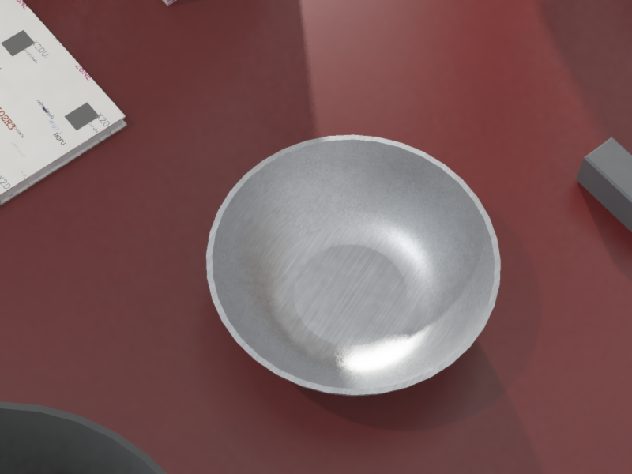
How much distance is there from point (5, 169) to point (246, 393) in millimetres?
189

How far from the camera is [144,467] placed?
0.55m

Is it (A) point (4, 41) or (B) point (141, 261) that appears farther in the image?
(A) point (4, 41)

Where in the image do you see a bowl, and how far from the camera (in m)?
[353, 265], 0.716 m

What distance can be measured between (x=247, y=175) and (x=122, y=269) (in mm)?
88

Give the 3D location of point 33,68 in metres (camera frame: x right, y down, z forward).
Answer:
(-0.165, -0.098, 0.770)

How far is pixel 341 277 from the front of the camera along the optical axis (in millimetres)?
712

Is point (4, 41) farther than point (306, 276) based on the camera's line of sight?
Yes

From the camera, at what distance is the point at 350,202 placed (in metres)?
0.72

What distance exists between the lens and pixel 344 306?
0.70m

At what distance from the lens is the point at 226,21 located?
800mm

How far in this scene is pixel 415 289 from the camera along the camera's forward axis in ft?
2.33

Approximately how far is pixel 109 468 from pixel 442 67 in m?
0.33

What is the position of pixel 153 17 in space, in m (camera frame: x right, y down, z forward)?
(-0.098, -0.133, 0.801)

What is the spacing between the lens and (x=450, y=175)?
696 millimetres

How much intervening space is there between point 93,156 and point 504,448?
28.2 centimetres

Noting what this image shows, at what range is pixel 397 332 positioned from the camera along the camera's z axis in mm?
697

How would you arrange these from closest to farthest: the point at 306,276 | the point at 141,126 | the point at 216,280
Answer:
the point at 216,280, the point at 306,276, the point at 141,126
